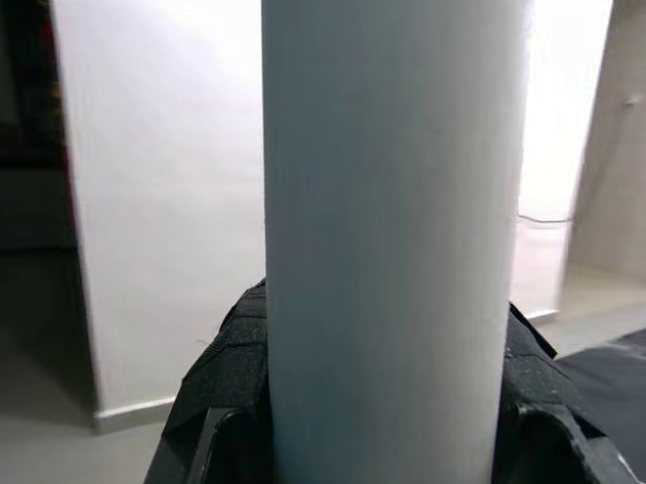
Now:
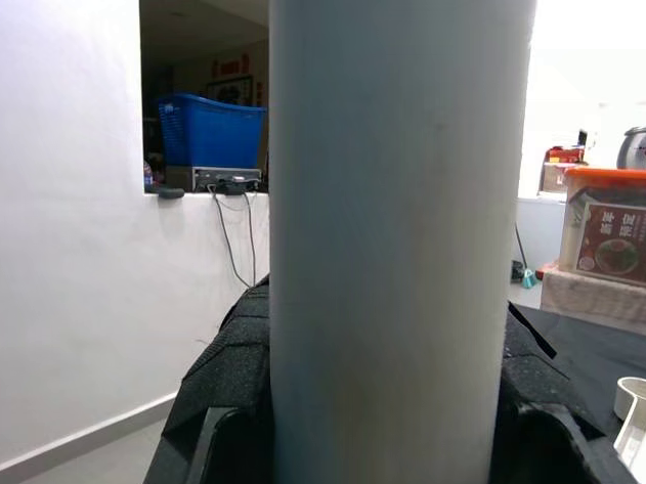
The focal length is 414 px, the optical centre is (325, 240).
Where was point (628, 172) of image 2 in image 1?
out of view
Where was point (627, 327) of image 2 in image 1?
out of view
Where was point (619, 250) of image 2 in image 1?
out of view
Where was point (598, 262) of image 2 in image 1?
out of view
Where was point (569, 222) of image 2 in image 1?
out of view
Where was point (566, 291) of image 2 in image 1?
out of view
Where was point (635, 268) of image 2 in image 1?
out of view
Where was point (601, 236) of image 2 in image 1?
out of view
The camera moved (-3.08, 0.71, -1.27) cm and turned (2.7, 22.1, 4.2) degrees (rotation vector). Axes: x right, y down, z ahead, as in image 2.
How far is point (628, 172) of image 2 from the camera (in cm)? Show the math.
Same point in image 1: out of view, so can't triangulate
Depth: about 103.2 cm
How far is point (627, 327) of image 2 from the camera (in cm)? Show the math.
Same point in image 1: out of view, so can't triangulate
Depth: about 99.7 cm
